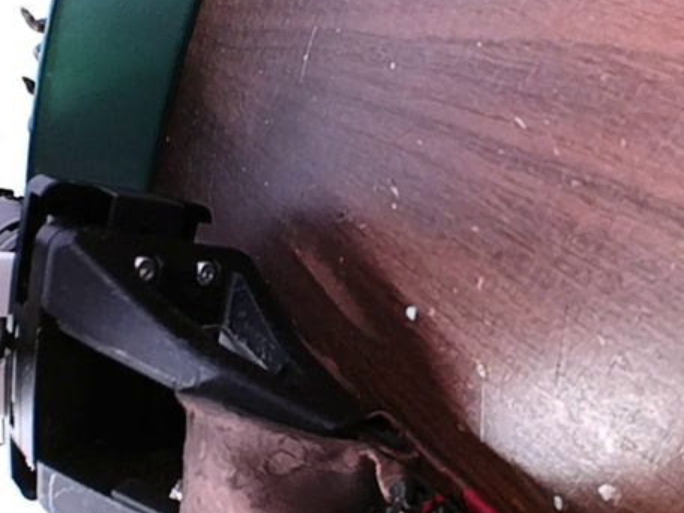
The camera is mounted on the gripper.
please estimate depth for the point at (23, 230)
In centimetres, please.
12.2 centimetres.

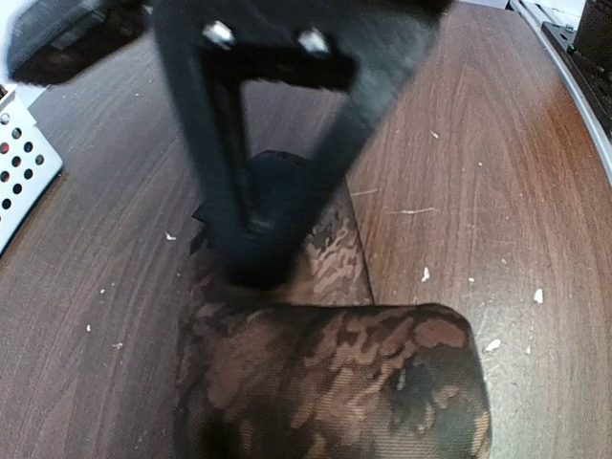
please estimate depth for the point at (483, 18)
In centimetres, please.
27.1 centimetres.

